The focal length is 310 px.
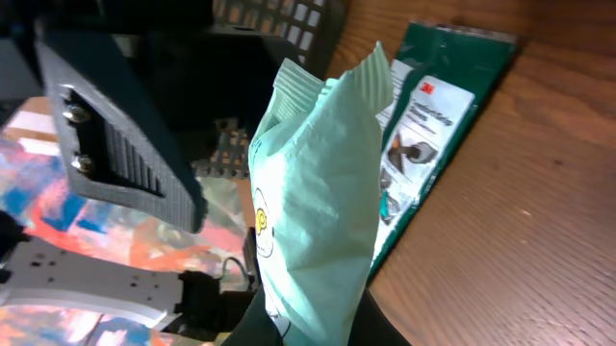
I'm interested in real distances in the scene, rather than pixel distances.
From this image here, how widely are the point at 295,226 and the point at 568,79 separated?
0.697 feet

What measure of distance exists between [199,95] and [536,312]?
22.2cm

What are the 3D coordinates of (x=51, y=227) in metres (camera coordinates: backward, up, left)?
(-0.941, -0.170, 0.772)

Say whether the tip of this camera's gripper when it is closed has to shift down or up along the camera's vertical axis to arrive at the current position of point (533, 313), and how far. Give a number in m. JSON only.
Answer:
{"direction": "down", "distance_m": 0.048}

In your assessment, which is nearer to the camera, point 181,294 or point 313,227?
point 313,227

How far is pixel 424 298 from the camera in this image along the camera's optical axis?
0.25 m

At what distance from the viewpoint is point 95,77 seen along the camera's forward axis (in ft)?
0.32

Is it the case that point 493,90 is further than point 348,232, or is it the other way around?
point 493,90

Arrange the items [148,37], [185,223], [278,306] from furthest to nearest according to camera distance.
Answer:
[148,37] > [185,223] > [278,306]

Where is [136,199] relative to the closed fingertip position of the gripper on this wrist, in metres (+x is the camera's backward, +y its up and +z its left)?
(-0.015, 0.025, 0.059)

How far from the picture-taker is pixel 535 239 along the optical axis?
187mm

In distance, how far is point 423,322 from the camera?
0.25 m

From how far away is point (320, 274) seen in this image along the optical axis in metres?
0.07

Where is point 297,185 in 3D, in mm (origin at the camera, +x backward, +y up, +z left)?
(-66, -3, 2)

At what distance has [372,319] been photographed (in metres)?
0.06

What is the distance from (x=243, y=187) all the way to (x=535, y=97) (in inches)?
33.36

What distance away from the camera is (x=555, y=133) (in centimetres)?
18.8

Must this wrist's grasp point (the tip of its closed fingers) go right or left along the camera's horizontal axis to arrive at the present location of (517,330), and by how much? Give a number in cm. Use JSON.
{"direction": "right", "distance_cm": 12.8}

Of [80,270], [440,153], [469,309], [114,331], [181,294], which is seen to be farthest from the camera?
[114,331]

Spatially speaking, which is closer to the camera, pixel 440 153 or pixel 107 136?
pixel 107 136

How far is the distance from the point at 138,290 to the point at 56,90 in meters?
0.38

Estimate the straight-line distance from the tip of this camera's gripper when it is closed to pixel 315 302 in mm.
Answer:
33

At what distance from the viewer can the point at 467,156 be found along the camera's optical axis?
0.24 meters

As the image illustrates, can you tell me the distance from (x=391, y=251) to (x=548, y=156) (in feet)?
0.50

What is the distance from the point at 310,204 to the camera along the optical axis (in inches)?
2.60

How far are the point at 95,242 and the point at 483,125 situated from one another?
3.772ft

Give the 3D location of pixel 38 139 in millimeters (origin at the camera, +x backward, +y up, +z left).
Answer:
(-827, 85, 712)
